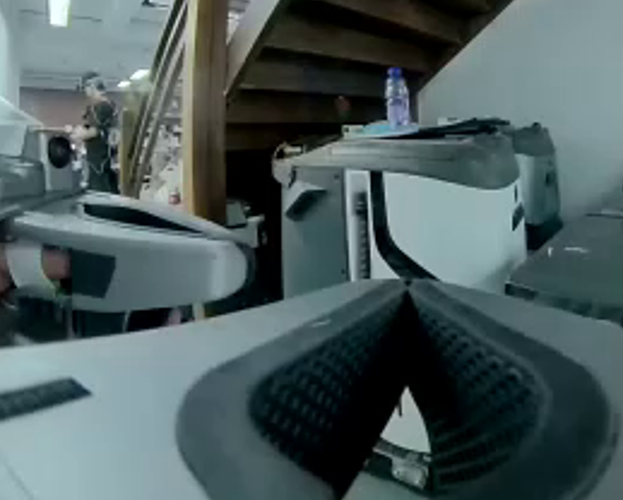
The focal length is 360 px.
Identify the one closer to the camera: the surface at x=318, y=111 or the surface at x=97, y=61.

the surface at x=318, y=111

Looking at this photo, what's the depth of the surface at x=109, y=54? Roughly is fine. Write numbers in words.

four hundred seventy-one centimetres

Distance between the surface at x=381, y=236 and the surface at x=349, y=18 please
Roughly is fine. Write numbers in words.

one hundred seventeen centimetres

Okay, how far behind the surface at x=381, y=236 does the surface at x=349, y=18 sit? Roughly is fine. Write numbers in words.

fifty-five centimetres

